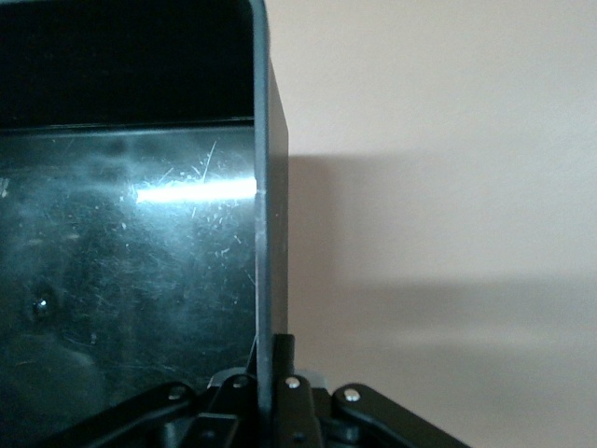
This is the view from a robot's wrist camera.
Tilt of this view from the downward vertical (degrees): 9
